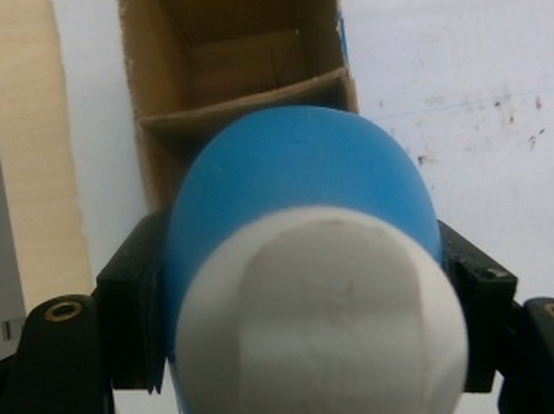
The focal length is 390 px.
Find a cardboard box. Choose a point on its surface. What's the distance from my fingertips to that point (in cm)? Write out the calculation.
Where the fingertips would meet: pixel (283, 231), depth ≈ 11.2 cm
Cardboard box: pixel (231, 54), depth ≈ 32.7 cm
Forward = object depth − fingertip depth = 32.7 − 11.2 = 21.5 cm
Right of the fingertips ≈ -2.4 cm
Down from the fingertips ≈ -13.7 cm
Total distance = √(forward² + right² + down²) = √(21.5² + (-2.4)² + (-13.7)²) = 25.6 cm
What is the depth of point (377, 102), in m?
0.324
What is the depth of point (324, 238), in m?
0.061
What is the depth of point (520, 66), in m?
0.313
